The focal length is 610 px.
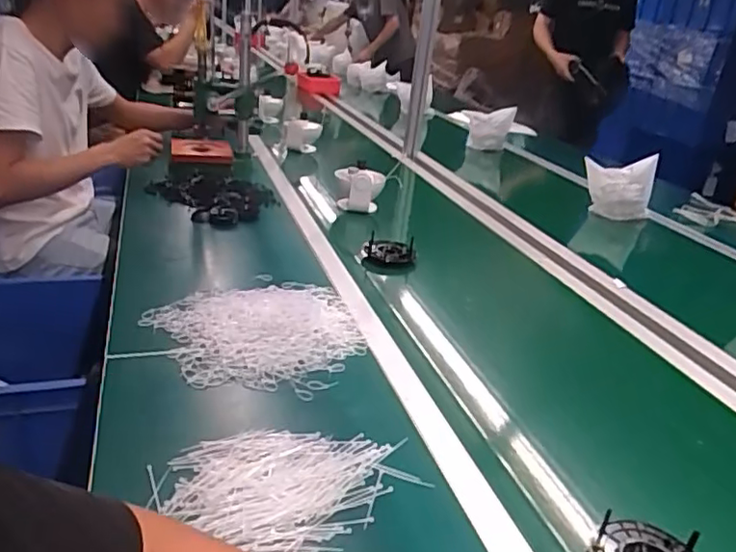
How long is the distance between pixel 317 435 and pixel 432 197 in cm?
107.4

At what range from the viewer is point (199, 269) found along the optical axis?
1087 millimetres

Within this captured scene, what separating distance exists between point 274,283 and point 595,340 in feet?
1.693

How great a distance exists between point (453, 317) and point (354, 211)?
1.633 feet

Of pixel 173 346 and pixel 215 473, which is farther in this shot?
pixel 173 346

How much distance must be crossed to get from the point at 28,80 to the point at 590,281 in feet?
3.780

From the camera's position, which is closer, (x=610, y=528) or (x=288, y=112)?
(x=610, y=528)

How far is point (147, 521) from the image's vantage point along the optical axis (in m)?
0.344

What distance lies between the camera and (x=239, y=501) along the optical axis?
22.44 inches

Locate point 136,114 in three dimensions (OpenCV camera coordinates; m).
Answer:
(-0.642, -0.448, 1.670)

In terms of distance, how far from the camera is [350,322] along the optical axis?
0.896 metres

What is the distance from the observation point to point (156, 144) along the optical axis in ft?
4.800

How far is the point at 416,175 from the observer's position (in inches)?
68.42

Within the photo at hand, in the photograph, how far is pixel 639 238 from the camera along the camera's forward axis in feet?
5.197

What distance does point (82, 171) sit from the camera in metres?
1.284

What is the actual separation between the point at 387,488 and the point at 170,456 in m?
0.223

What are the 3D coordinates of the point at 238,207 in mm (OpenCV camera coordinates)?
(-281, -148, 1312)

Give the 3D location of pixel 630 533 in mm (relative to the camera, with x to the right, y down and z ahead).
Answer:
(245, 241, 576)

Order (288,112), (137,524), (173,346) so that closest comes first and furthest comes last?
(137,524) < (173,346) < (288,112)

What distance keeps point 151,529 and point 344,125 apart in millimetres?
2345

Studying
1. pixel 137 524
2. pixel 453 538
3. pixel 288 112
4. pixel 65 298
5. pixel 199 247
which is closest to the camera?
pixel 137 524

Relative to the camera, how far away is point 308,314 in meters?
0.897

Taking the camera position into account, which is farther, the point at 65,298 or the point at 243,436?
the point at 65,298
